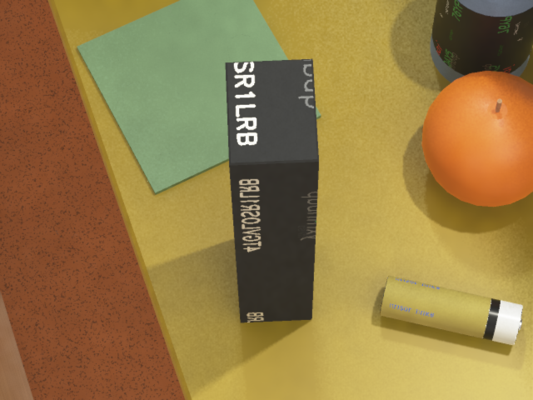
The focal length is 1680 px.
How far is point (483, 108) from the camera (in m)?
0.842
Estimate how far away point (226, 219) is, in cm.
88.9
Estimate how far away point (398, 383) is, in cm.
85.1
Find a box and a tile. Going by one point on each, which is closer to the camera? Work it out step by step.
Box: pixel (273, 186), depth ≈ 70.9 cm
Tile: pixel (177, 82), depth ≈ 91.9 cm
Comparison: 70.9 < 91.9
Answer: box
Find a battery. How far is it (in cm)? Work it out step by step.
Position in the image: (451, 310)
Edge pixels: (383, 295), (520, 325)
Span in pixels = √((520 − 383)² + (325 − 295)²) = 140 px
Physical span ≈ 7.0 cm
Distance = focal length × physical span / span in pixels = 1680 × 7.0 / 140 = 84.0 cm
